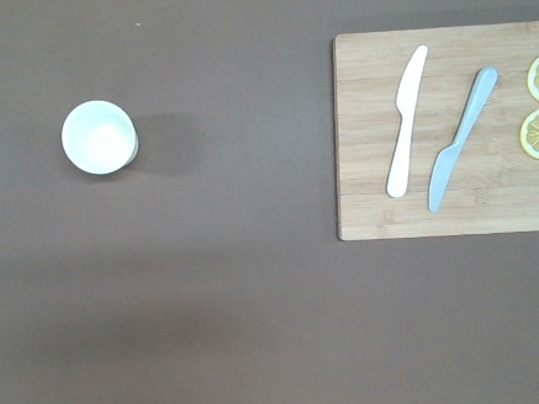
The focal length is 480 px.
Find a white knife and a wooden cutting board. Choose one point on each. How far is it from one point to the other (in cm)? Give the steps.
White knife: at (413, 73), depth: about 54.8 cm
Wooden cutting board: at (503, 190), depth: about 56.6 cm
Gap across the image: about 17.6 cm
Depth gap = 56.6 - 54.8 = 1.8 cm
Distance = sqrt(gap across the image^2 + depth gap^2) = sqrt(17.6^2 + 1.8^2) = 17.7 cm
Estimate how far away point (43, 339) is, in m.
0.615
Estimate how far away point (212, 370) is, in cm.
61.3
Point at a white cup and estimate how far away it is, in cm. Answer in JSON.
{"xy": [98, 132], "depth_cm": 53.5}
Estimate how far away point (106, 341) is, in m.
0.613
